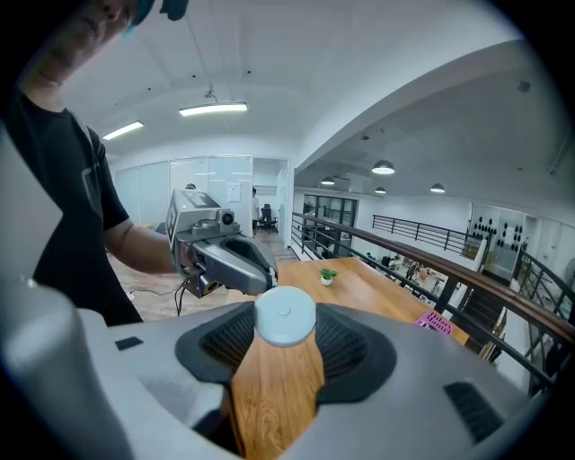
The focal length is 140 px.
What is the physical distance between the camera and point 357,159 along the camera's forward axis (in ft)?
15.58

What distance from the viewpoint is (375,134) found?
2.67 m

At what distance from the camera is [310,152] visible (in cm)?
233.5

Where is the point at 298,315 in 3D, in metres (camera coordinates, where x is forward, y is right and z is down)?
(0.095, 0.009, 0.060)

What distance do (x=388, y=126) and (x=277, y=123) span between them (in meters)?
2.76

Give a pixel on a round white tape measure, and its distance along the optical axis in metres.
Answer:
(286, 317), 0.094 metres

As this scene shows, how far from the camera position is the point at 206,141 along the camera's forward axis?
107.26 inches

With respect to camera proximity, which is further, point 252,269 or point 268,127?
point 268,127

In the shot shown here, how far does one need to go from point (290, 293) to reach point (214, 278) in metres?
0.09

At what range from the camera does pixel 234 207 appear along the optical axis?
3.30 metres

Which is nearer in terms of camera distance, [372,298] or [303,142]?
[372,298]

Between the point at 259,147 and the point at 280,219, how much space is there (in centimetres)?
225.4

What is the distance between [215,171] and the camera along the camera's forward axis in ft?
9.78

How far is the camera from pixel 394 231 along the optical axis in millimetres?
5910

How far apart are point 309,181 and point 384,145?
3.28m

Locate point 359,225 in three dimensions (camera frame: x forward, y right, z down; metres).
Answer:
(7.127, 4.132, -0.654)

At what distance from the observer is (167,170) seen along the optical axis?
8.867 feet

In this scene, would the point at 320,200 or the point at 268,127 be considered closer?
the point at 268,127
